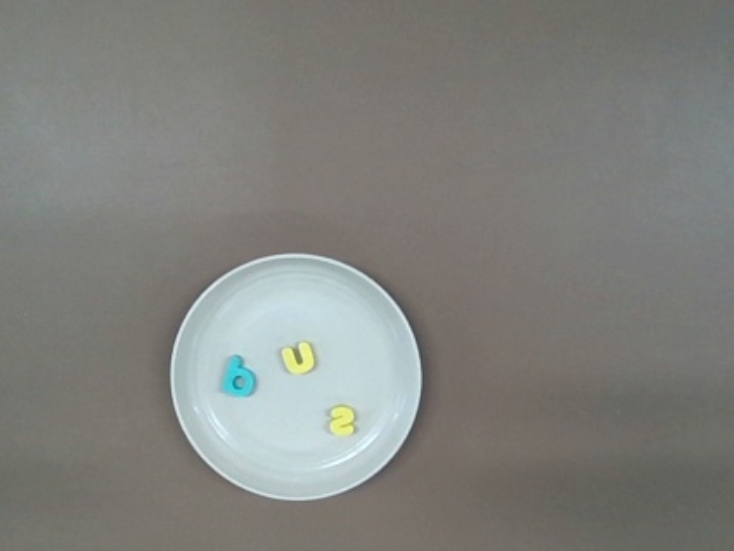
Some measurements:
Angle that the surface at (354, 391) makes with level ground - 1 degree
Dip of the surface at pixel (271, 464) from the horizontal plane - 20 degrees
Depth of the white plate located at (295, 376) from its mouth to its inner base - 1.5 cm
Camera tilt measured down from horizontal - 87 degrees
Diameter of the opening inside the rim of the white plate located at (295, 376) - 18.7 cm
